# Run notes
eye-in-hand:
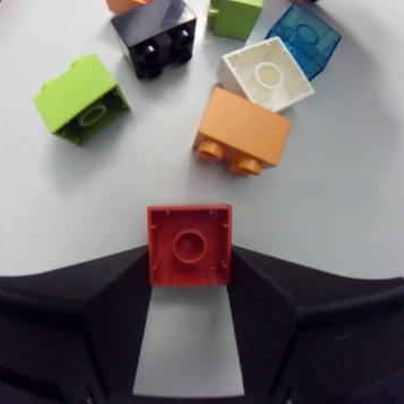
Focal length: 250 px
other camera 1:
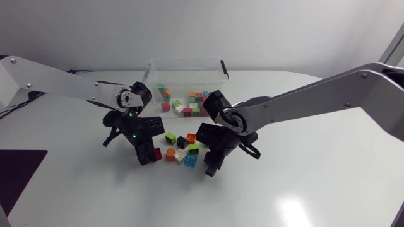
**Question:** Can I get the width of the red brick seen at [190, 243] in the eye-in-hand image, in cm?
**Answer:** 3.0

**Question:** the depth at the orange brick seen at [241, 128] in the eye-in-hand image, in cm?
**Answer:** 8.7

